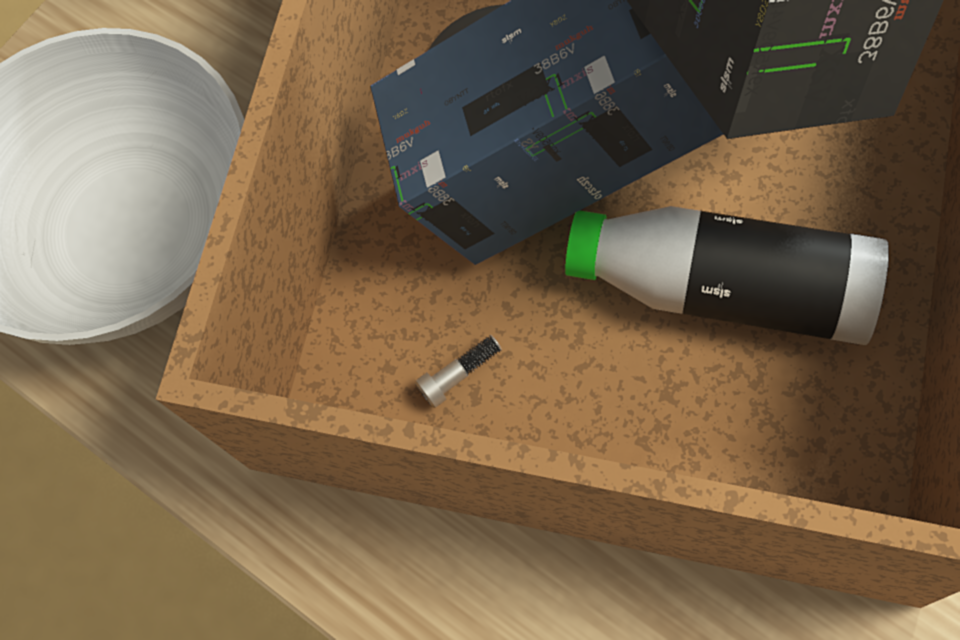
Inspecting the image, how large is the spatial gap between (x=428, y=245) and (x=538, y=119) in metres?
0.117

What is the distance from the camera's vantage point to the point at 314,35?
1.646ft

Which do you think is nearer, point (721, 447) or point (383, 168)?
point (721, 447)

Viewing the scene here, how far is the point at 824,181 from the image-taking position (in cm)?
56.1

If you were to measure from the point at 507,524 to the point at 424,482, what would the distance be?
67mm

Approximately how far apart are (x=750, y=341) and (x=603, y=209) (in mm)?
94

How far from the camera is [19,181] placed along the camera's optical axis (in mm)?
591

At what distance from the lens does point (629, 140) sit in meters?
0.495

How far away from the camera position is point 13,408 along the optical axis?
1514mm

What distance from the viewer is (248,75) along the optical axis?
2.027 ft

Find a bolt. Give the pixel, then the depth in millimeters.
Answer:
(456, 371), 535 millimeters

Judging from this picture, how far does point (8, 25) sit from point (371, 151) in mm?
1334

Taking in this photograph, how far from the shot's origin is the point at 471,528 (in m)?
0.526

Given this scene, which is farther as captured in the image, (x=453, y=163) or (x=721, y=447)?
(x=721, y=447)

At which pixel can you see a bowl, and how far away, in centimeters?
(107,181), 60.1 centimeters

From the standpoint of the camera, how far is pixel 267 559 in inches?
20.92

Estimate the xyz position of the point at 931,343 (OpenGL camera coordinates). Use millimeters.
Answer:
(198, -10, -519)

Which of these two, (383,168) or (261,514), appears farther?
(383,168)

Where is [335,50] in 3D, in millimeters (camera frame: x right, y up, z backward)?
(-65, 121, -531)
